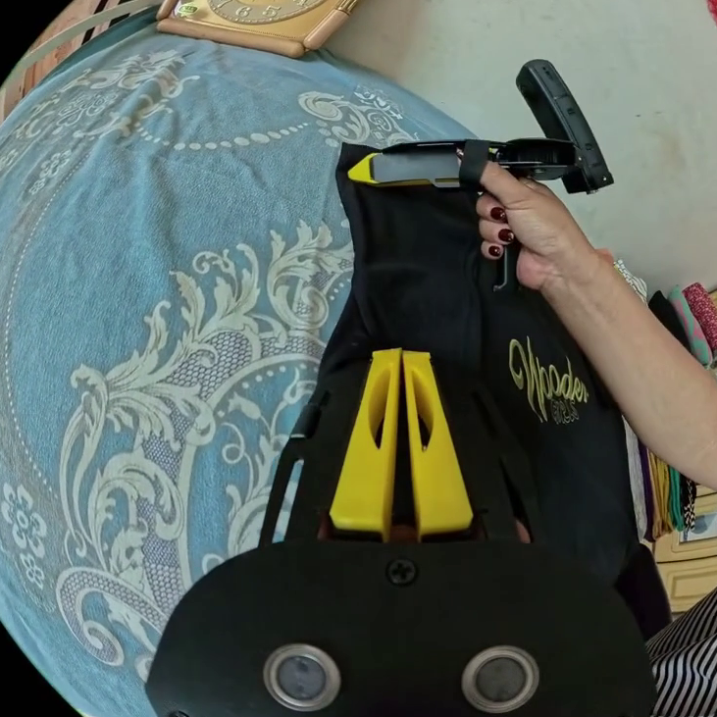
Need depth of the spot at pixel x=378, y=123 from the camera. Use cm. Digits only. 42.4
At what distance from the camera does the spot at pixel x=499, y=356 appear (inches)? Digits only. 13.3
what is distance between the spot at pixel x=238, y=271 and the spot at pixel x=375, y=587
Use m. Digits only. 0.239
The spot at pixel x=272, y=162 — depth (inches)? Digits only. 10.9
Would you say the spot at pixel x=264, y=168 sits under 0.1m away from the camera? No
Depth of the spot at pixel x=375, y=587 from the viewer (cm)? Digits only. 4.3
